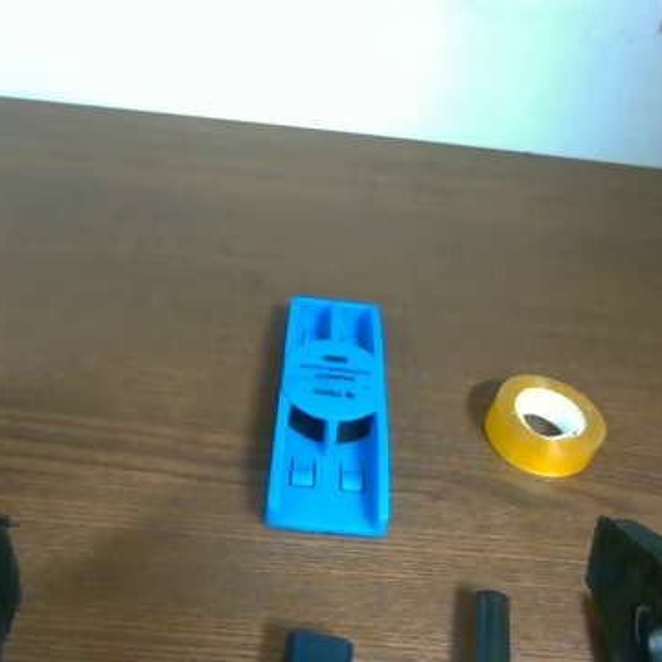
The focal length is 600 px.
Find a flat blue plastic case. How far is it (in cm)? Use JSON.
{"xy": [331, 438], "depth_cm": 27.9}
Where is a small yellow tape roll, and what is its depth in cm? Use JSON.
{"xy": [548, 423], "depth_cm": 32.1}
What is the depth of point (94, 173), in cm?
48.1
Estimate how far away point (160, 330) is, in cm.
34.8
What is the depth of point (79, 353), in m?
0.326
